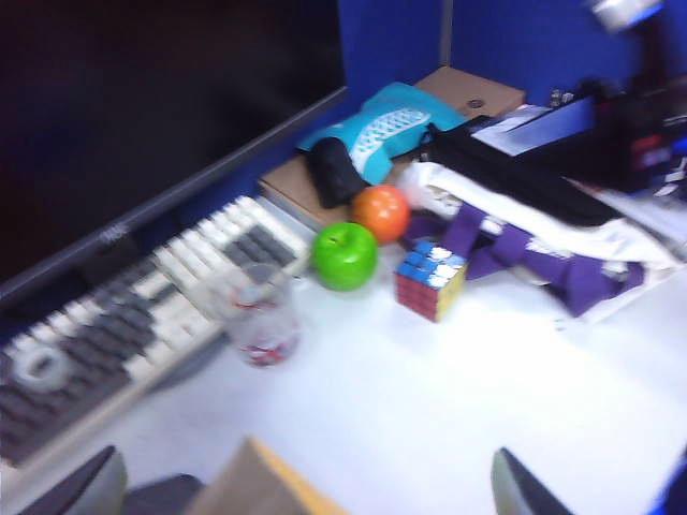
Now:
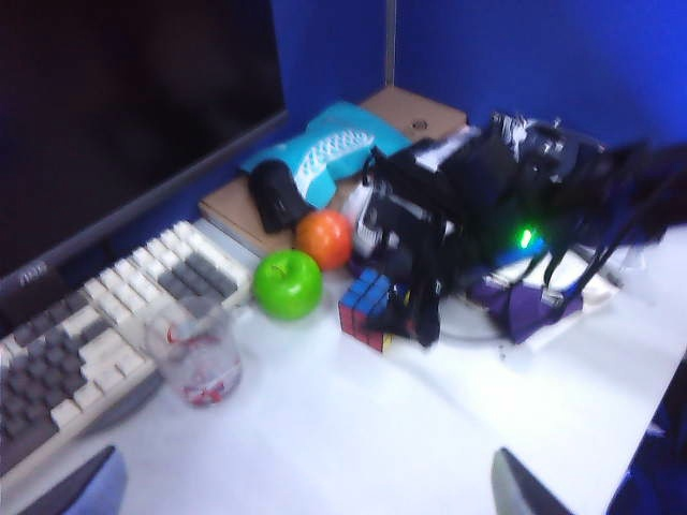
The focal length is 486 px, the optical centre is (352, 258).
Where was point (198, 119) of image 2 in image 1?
[263, 90]
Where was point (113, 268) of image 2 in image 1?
[180, 238]
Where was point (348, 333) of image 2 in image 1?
[402, 302]
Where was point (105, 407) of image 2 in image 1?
[174, 362]
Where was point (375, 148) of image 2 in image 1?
[431, 125]
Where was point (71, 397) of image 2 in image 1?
[141, 351]
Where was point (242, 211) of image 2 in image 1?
[299, 188]
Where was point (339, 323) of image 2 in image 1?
[394, 292]
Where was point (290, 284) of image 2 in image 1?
[347, 254]
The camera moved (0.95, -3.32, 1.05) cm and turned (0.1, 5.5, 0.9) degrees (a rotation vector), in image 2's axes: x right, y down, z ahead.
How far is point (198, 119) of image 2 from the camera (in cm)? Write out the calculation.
Match in image 1: (263, 90)
Lens distortion: small
Without the rotation = (263, 90) rotated by (-0.1, -5.5, -0.9) degrees = (211, 89)
Disparity in y = 89 − 119 = -30 px
Pixels from centre = 89 − 258 = -169 px
Depth = (focal length × move down − pixels from centre × move ahead) / disparity = (486 × (-3.32) − (-169) × 1.05) / (-30) = (-1613.52 − (-177.45)) / (-30) = -1436.07 / (-30) = 47.9 cm
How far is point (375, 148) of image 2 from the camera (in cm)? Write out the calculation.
Match in image 1: (431, 125)
Lens distortion: small
Without the rotation = (431, 125) rotated by (-0.1, -5.5, -0.9) degrees = (382, 126)
Disparity in y = 126 − 148 = -22 px
Pixels from centre = 126 − 258 = -132 px
Depth = (focal length × move down − pixels from centre × move ahead) / disparity = (486 × (-3.32) − (-132) × 1.05) / (-22) = (-1613.52 − (-138.6)) / (-22) = -1474.92 / (-22) = 67.0 cm
